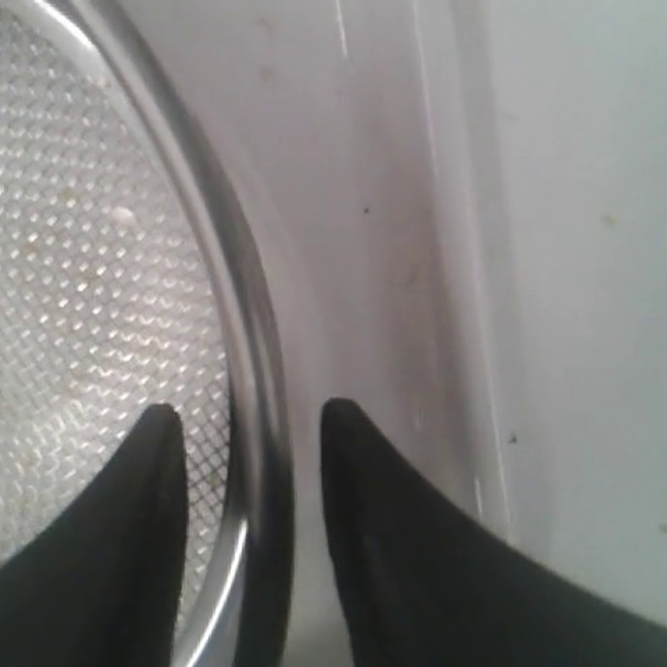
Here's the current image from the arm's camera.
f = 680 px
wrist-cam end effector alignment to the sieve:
left 45 millimetres, up 48 millimetres
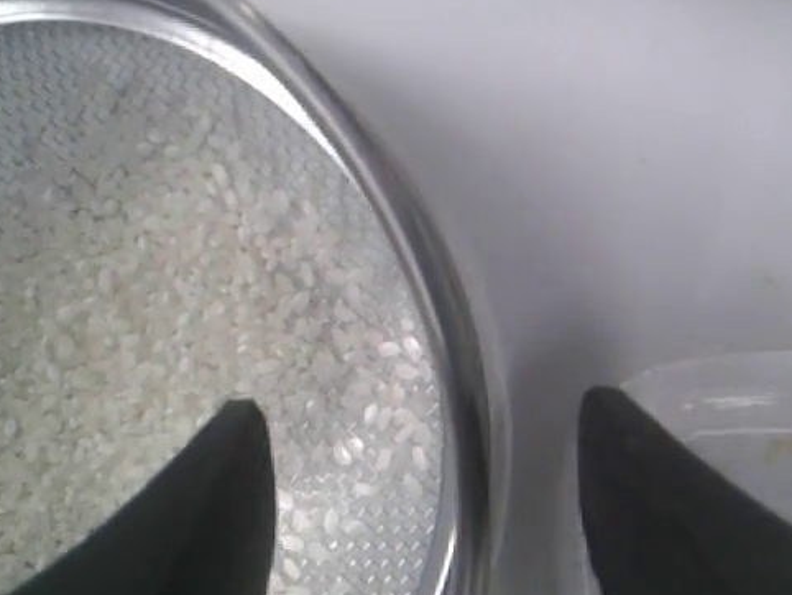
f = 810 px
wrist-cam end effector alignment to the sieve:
left 57 millimetres, up 25 millimetres
